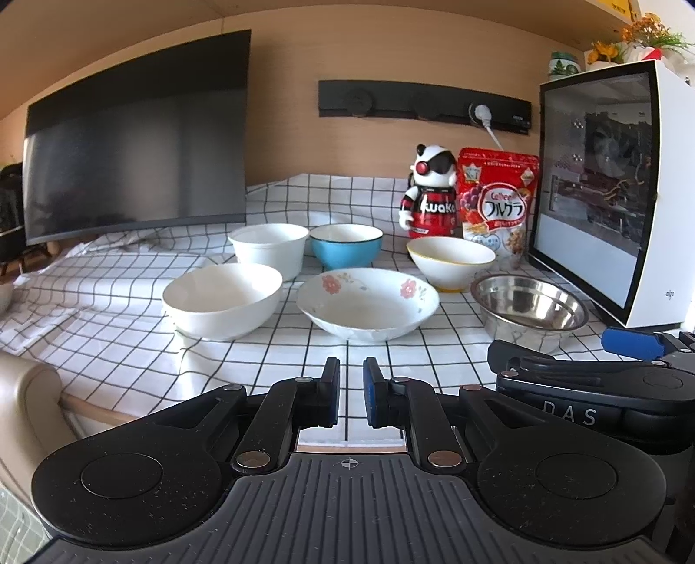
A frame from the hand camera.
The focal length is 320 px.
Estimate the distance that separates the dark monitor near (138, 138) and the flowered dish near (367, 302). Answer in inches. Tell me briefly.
24.5 in
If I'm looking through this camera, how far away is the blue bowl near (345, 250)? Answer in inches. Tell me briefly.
It's 22.0 in away.
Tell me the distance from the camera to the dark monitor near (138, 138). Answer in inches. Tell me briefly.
The dark monitor near (138, 138) sits about 22.3 in away.
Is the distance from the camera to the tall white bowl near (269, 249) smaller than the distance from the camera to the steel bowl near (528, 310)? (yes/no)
No
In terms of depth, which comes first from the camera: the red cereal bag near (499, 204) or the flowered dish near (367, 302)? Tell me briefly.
That's the flowered dish.
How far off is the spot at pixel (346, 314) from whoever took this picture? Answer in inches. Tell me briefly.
Somewhere near 18.2 in.
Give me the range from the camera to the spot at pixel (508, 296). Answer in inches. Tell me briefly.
I'd say 17.1 in.
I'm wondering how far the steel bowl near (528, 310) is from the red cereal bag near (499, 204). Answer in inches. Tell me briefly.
Approximately 11.0 in.
